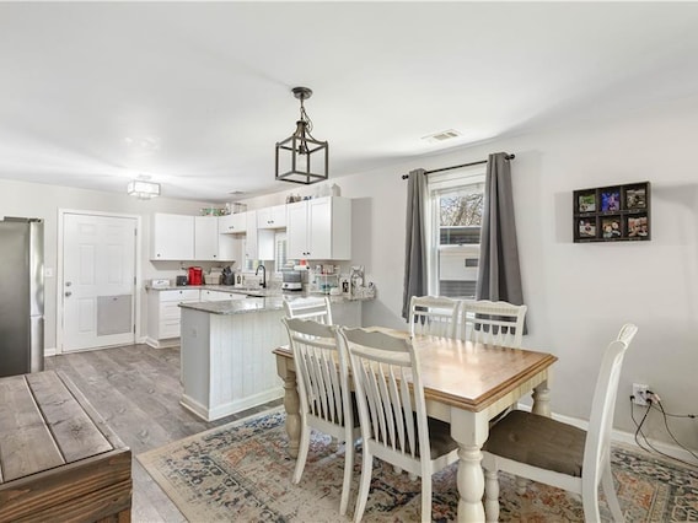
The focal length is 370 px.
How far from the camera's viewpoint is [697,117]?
2.34 meters

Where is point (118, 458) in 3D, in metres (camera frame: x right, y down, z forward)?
(-0.48, 0.41, 0.80)

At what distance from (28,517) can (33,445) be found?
21 cm

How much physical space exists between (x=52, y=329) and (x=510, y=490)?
584cm

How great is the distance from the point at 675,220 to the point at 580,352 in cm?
114

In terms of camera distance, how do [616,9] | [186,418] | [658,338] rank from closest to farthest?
1. [616,9]
2. [658,338]
3. [186,418]

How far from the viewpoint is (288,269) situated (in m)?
5.44

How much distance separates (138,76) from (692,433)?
13.5ft

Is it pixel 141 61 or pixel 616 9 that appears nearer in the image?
pixel 616 9

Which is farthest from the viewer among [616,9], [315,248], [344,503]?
[315,248]

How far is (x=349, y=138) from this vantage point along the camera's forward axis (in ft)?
10.7

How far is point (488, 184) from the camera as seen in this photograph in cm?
323

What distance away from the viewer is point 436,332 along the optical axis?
2.88m

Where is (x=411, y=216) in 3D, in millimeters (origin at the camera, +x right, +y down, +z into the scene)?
(646, -465, 3834)

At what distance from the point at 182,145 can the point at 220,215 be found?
3.15 m

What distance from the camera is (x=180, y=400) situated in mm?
3474

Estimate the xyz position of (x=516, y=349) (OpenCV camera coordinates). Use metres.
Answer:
(1.07, 0.56, 2.33)

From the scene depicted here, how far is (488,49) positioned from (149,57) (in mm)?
1765

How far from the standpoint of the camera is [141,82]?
229 centimetres

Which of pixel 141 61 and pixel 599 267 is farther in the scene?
pixel 599 267

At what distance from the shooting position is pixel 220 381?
3.22m

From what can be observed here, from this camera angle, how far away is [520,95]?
2.38 meters

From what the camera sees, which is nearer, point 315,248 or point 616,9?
point 616,9
